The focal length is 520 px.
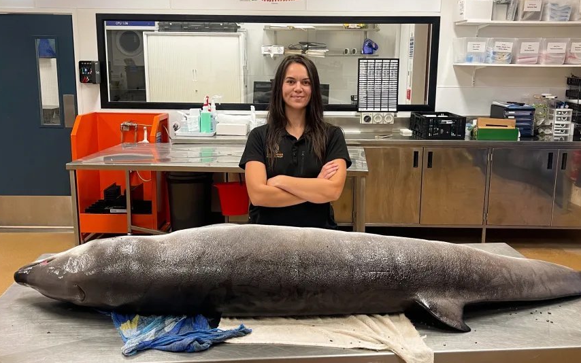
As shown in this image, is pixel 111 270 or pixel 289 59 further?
pixel 289 59

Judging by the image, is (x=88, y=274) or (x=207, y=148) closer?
(x=88, y=274)

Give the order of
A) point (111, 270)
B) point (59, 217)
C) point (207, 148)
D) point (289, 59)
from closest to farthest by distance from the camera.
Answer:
point (111, 270) < point (289, 59) < point (207, 148) < point (59, 217)

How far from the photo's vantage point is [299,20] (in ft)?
15.9

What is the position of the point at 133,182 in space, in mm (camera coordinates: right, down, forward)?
(-1526, 10, 5033)

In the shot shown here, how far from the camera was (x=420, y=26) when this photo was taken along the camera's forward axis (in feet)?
16.1

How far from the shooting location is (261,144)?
2259mm

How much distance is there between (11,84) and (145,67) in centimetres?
125

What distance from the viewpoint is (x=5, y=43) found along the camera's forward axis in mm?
4811

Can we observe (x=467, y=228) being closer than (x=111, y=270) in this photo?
No

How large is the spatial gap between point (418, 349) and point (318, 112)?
119 centimetres

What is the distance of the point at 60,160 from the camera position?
5.02 m

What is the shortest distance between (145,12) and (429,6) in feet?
8.60

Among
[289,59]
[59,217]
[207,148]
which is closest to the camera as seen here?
[289,59]

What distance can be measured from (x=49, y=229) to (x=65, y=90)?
136 cm

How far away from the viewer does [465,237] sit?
5.00 metres

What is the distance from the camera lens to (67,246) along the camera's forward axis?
14.9 feet

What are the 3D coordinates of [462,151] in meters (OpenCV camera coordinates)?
(1.47, -0.25, 4.46)

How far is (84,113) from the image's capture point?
16.1ft

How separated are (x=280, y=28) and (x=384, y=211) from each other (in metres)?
1.95

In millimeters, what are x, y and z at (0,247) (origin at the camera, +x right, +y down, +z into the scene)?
(-2515, 575, 4485)

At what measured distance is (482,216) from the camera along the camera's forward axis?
15.1ft

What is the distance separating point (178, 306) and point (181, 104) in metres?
3.79
